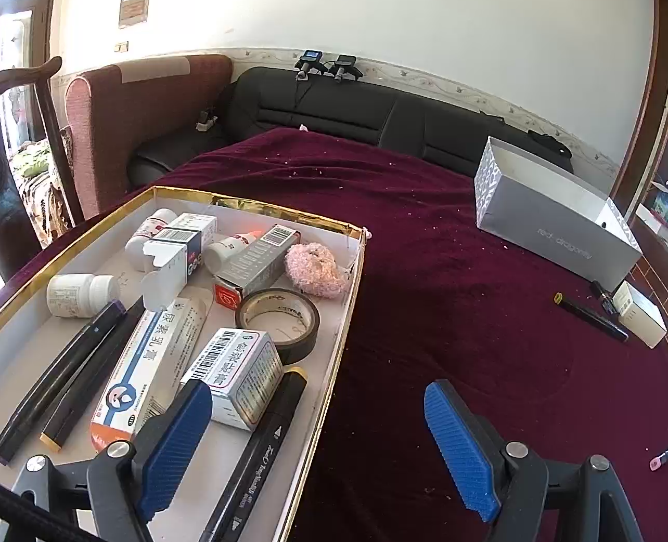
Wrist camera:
Q: What is the depth value of the pen at pixel (590, 318)? Tell me briefly.
A: The pen at pixel (590, 318) is at a depth of 31.2 centimeters.
Q: Is there a big grey box in this image?
A: yep
